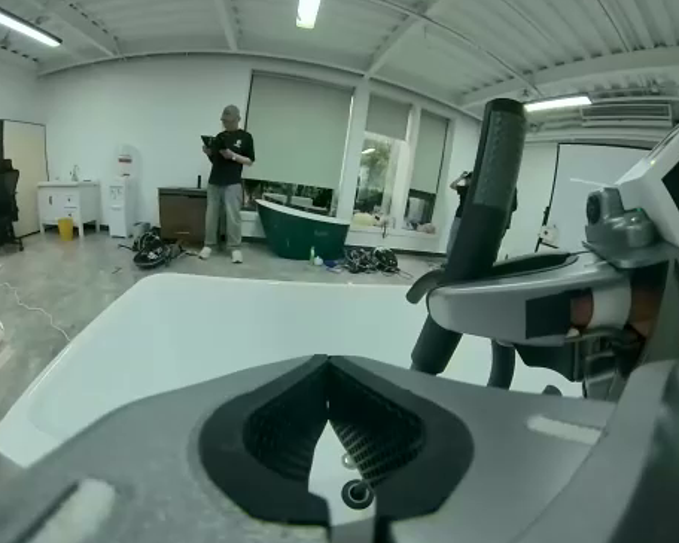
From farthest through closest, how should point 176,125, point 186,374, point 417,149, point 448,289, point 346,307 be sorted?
point 417,149 → point 176,125 → point 346,307 → point 186,374 → point 448,289

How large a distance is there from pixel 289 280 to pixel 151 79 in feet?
11.10

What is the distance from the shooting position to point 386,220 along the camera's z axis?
11.670 ft

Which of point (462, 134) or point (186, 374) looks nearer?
point (186, 374)

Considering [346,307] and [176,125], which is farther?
[176,125]

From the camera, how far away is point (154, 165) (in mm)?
2290

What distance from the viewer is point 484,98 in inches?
95.47

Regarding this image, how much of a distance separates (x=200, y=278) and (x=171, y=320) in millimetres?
252

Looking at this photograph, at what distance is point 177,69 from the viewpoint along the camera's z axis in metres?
1.88

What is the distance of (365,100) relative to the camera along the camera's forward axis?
2.76 metres

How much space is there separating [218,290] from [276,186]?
274.0 centimetres

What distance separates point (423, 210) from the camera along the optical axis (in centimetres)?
388.9

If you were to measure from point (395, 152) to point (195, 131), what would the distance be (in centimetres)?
299.6

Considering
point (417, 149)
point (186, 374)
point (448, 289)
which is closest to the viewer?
point (448, 289)

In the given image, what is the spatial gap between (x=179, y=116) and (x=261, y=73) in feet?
4.21

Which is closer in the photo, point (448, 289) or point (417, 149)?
point (448, 289)

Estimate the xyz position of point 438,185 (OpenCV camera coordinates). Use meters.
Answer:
(1.790, -1.515, 3.696)

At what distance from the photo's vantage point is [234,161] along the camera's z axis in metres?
1.94

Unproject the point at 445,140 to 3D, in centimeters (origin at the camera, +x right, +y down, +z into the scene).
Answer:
(191.7, -227.0, 341.0)

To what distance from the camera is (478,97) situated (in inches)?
98.91

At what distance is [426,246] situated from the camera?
391.0cm

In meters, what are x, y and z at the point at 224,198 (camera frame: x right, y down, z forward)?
(-1.180, -0.737, 2.054)

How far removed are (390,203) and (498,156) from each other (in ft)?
12.38
